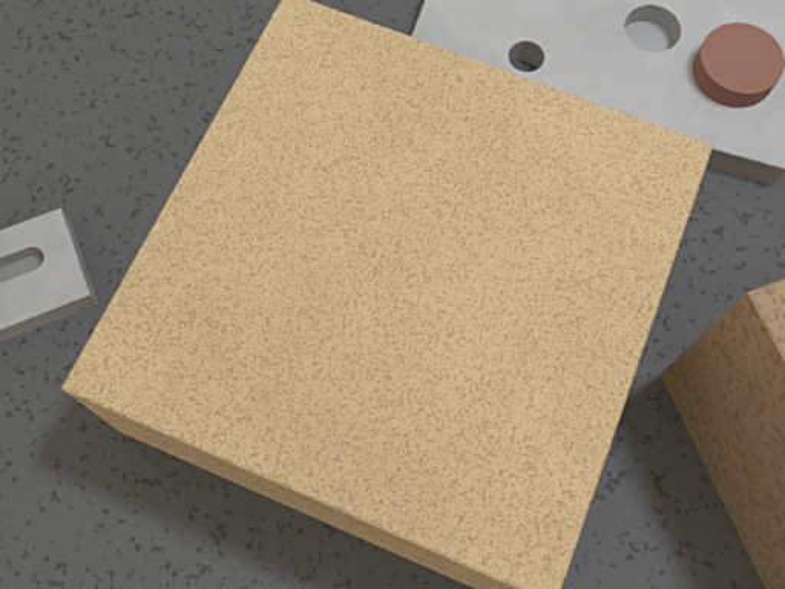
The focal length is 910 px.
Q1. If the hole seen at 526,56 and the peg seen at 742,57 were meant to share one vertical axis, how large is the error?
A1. 88 mm

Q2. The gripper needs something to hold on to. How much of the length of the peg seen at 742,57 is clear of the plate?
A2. 11 mm

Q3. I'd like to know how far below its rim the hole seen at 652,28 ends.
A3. 12 mm

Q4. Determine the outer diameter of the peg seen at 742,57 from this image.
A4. 34 mm

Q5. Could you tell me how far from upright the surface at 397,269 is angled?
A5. 90°

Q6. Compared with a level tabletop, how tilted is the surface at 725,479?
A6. 90°

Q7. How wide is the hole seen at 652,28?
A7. 25 mm

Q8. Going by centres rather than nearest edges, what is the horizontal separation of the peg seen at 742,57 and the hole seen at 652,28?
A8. 39 mm

